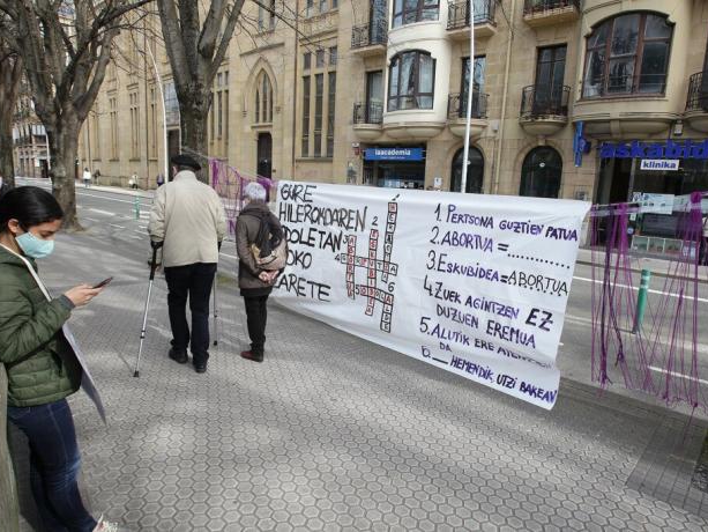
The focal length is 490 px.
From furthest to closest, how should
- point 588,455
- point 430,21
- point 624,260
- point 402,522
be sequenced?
1. point 430,21
2. point 624,260
3. point 588,455
4. point 402,522

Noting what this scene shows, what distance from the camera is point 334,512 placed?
9.14 feet

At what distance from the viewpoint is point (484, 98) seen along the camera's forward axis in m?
20.8

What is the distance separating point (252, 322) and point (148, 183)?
44889 mm

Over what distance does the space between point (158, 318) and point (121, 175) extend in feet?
165

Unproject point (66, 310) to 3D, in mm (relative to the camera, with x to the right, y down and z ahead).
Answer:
(-1229, 190, 2127)

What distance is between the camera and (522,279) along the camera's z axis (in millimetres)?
3738

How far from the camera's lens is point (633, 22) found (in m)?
16.2

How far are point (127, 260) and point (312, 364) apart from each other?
727 cm

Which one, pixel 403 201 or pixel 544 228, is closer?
pixel 544 228

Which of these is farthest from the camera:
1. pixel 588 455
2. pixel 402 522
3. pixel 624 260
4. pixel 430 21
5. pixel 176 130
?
pixel 176 130

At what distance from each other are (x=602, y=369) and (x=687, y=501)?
1.41 metres

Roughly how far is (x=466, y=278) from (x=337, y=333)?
7.57ft

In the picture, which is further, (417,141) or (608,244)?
(417,141)

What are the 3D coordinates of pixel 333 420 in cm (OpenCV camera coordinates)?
(-16, 120, 384)

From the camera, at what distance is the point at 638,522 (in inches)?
111

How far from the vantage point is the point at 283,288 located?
605 cm

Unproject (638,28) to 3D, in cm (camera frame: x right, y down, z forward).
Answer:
(939, -784, 1615)

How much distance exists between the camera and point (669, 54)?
51.6 ft

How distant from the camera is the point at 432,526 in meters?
2.72

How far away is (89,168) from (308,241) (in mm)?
63028

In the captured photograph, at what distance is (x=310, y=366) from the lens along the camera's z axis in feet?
16.2
